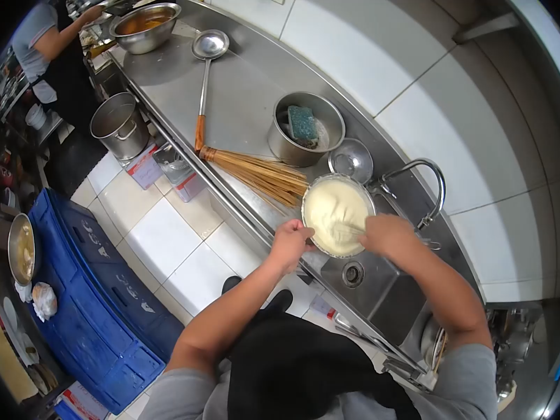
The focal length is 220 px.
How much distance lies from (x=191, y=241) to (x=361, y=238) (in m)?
1.064

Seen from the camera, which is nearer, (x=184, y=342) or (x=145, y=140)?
(x=184, y=342)

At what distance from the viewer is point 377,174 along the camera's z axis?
2.027 feet

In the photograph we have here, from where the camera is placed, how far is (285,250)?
0.409m

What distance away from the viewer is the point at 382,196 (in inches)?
26.30

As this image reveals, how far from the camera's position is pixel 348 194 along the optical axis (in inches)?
21.73

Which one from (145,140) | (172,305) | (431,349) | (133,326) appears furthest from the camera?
(172,305)

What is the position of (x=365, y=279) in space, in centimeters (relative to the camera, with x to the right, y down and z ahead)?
(38.5, 31.2, 88.6)

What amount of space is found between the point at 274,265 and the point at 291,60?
0.639 meters

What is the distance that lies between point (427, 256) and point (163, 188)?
141.3cm

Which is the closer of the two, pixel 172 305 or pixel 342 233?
pixel 342 233

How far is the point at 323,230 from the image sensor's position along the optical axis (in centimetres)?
52.7

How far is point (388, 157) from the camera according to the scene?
57.6 centimetres

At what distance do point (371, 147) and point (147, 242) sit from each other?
50.10 inches

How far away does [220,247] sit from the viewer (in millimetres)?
1254

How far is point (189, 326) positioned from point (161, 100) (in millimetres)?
645

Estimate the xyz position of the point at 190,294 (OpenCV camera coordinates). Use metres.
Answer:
(-0.558, 0.513, 1.174)

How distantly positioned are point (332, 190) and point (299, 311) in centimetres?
105.8

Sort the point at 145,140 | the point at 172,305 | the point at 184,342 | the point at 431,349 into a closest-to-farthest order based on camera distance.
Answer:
the point at 184,342, the point at 431,349, the point at 145,140, the point at 172,305

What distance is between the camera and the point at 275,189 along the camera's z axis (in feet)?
1.814

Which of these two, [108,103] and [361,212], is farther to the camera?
[108,103]

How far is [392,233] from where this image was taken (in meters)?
0.324

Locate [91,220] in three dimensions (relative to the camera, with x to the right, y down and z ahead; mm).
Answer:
(-1148, 51, 928)
